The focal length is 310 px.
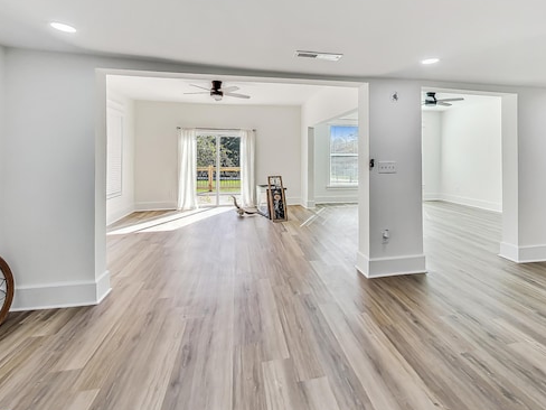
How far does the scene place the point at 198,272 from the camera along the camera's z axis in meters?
3.64

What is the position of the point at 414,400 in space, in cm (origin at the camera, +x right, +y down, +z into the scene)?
(74, 101, 158)

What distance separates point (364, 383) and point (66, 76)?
3212 mm

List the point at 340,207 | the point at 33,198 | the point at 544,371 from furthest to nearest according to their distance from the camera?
1. the point at 340,207
2. the point at 33,198
3. the point at 544,371

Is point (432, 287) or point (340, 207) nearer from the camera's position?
point (432, 287)

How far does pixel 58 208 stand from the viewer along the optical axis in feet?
9.24

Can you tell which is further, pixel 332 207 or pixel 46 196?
pixel 332 207

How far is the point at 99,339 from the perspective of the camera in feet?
7.61

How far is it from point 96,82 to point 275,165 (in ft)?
19.6

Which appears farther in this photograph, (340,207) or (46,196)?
(340,207)

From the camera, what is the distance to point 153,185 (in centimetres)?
819

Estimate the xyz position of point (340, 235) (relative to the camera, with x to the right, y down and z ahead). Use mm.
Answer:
(1184, 523, 5242)

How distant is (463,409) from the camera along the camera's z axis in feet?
4.91

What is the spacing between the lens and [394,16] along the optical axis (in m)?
1.84

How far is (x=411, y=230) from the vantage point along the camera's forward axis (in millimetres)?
3385

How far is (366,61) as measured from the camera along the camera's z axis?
2671 millimetres

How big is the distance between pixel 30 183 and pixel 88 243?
0.67m

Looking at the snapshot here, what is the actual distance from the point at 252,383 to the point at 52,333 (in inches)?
64.3

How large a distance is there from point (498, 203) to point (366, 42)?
6.86 meters

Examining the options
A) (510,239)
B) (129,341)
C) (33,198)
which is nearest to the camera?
(129,341)

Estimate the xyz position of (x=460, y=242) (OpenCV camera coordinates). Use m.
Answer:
(2.94, 0.58, 4.60)

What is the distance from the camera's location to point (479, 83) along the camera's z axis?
3356 millimetres

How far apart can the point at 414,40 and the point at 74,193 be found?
3.05 meters
